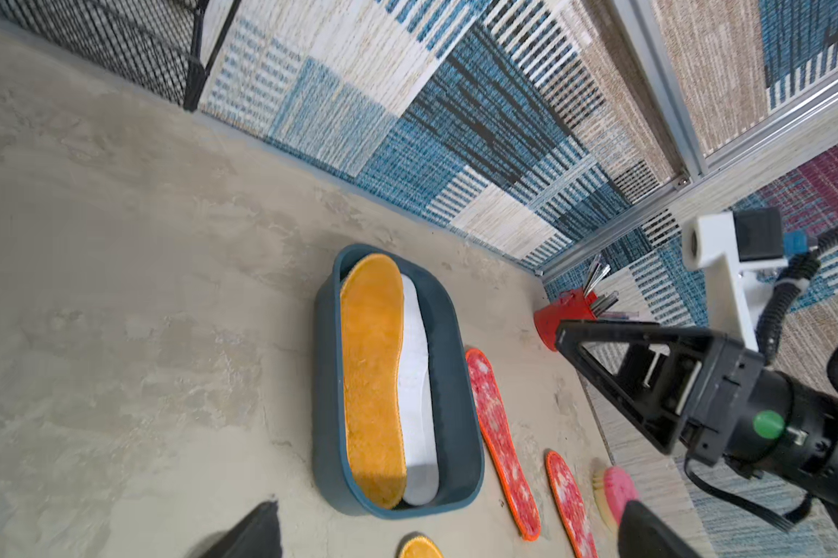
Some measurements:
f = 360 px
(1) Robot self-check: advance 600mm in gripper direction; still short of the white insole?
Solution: No
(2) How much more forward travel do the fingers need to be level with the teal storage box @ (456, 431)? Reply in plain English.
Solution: Around 229mm forward.
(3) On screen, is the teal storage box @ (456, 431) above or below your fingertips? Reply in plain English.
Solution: The teal storage box @ (456, 431) appears above the fingertips in the photo.
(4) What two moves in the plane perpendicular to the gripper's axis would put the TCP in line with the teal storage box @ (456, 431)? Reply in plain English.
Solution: It's 4mm to the right and 194mm down.
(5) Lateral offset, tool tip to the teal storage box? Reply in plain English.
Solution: Looks like 4mm to the right.
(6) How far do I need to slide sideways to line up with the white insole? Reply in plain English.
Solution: Roughly 45mm to the left.
